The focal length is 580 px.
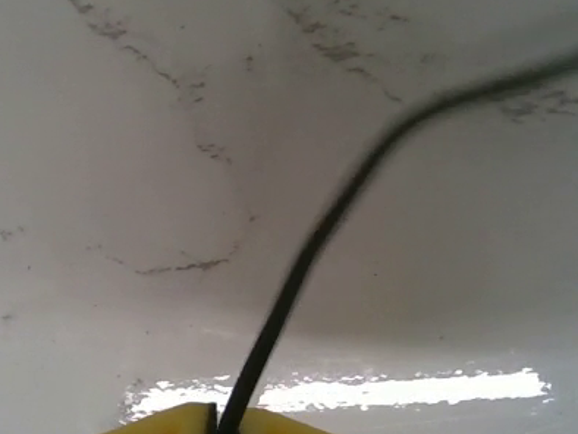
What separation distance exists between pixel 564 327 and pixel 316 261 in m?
0.044

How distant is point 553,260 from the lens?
10.3 cm

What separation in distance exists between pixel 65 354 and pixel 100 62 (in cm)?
6.2

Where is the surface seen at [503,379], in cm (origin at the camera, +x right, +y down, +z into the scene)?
(3.9, 2.9, 11.0)

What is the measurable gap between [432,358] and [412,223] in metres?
0.026

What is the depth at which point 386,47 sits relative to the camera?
97mm

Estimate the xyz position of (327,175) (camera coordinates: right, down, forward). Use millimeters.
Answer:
(7, -7, 103)

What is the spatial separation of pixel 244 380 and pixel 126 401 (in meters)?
0.030

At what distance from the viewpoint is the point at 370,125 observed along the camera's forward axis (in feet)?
0.330

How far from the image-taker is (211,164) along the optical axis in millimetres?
105

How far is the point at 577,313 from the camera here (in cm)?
10.5

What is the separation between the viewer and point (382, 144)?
101 mm

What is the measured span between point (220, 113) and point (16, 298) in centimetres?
6.0

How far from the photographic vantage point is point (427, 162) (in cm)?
10.1

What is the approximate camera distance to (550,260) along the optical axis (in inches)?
4.07

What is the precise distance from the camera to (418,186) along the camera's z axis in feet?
0.336

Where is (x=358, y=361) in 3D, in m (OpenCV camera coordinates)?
(0.013, 0.027, 0.112)

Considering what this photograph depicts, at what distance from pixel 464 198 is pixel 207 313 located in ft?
0.170
